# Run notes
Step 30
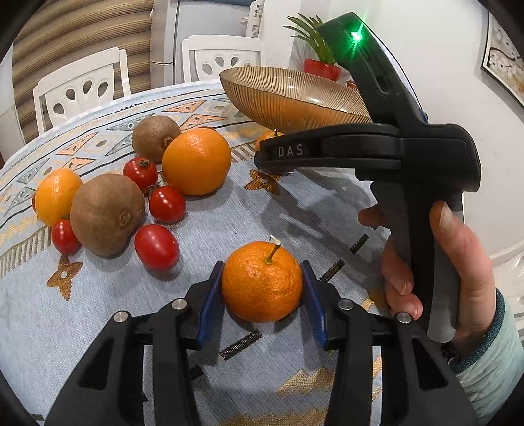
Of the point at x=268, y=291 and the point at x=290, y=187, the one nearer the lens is the point at x=268, y=291.
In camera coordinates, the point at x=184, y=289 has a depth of 11.5 cm.
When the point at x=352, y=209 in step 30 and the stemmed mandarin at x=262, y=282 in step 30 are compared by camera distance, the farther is the point at x=352, y=209 in step 30.
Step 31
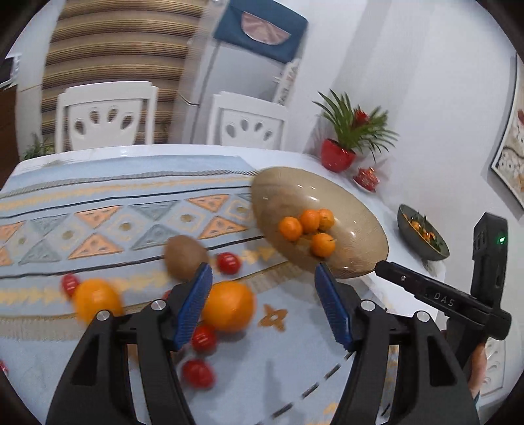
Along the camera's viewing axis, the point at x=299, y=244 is 35.5 cm out.
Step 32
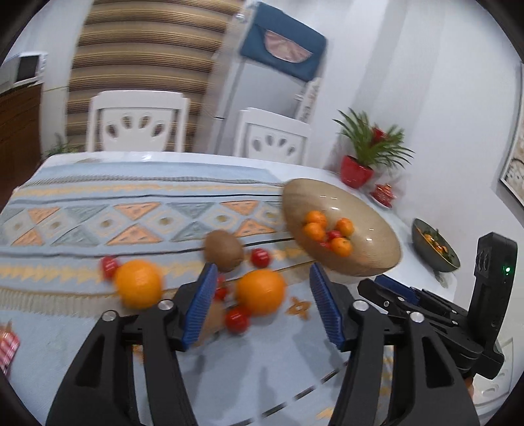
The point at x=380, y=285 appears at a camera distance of 16.3 cm.
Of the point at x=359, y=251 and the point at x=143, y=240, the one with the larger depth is the point at x=359, y=251.
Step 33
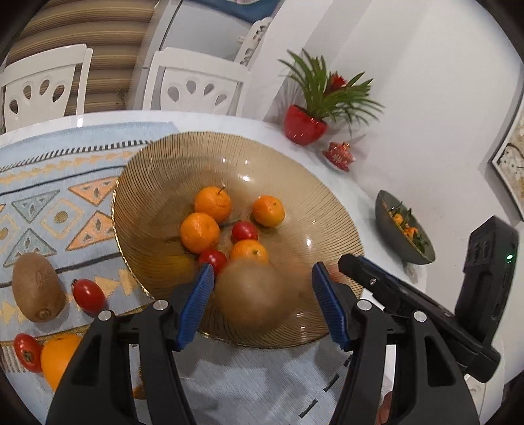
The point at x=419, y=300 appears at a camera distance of 8.6 cm.
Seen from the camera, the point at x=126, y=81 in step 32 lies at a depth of 108.1 cm.
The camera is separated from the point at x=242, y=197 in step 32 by 42.3 cm.
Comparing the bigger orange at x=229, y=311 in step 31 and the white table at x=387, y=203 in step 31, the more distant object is the white table.
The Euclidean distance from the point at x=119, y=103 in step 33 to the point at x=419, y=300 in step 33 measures 185.7 cm.
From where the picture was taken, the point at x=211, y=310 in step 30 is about 8.1 cm away.
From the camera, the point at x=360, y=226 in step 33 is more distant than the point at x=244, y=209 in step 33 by 17.4 cm.
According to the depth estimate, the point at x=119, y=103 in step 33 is 111.7 cm from the camera.
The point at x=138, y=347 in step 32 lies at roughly 14.4 cm from the camera.
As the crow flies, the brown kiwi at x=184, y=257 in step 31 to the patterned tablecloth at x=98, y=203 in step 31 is 20.0 cm.
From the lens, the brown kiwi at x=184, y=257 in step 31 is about 20.8 cm away.
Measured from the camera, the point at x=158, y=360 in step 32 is 4.6 cm away.
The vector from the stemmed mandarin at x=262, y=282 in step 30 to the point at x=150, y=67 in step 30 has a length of 187.4 cm.
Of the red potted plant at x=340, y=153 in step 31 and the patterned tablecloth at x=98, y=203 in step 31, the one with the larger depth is the red potted plant.
